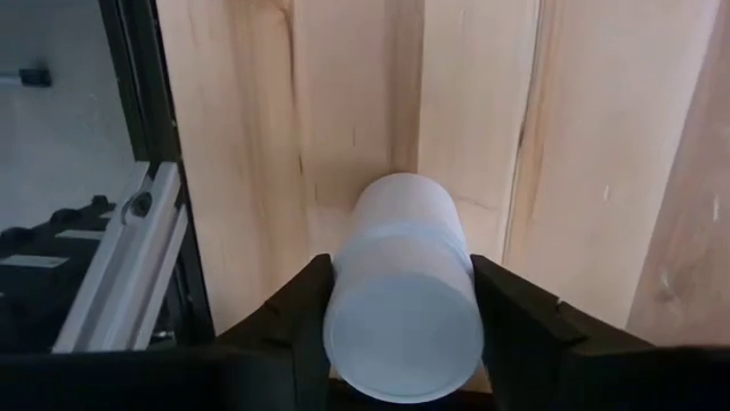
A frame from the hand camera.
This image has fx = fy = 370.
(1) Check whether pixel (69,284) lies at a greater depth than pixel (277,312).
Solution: yes
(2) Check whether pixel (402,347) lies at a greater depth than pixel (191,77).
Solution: no
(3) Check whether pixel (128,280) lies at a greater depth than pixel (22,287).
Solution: no
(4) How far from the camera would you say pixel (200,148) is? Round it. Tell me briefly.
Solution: It's about 14 cm away.
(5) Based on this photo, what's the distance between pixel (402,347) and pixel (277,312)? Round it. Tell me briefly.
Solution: I get 3 cm.
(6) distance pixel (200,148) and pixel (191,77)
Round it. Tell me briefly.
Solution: 3 cm
